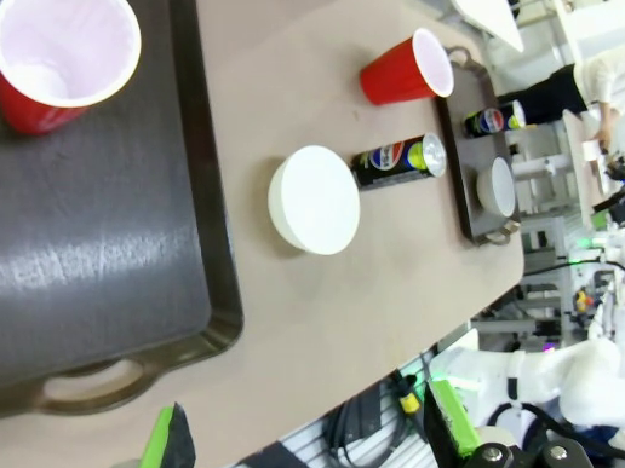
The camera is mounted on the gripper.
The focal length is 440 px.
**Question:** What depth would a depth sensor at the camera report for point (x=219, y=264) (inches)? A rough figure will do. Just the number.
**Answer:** 15

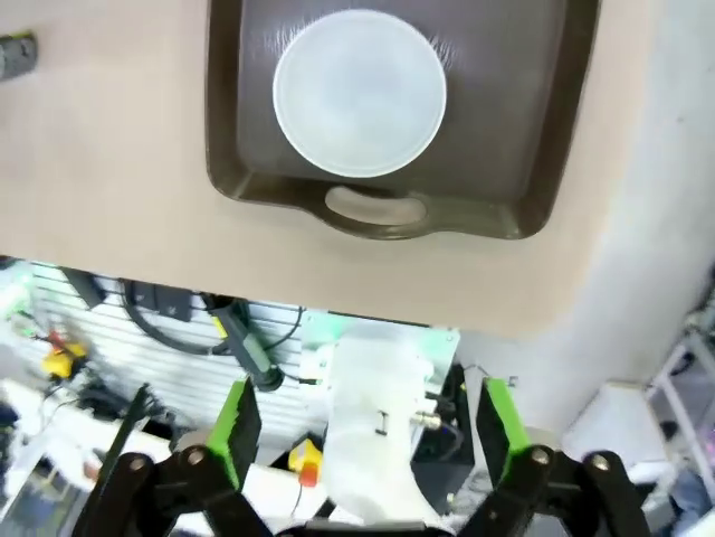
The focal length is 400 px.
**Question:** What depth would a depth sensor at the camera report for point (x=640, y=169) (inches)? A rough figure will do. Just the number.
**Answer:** 44

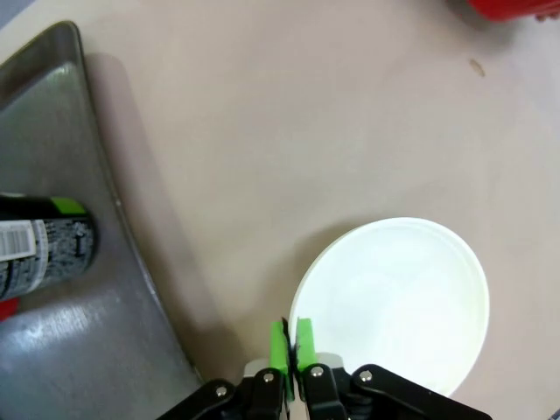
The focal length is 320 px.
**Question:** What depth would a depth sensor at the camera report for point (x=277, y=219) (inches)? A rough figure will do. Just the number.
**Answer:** 7

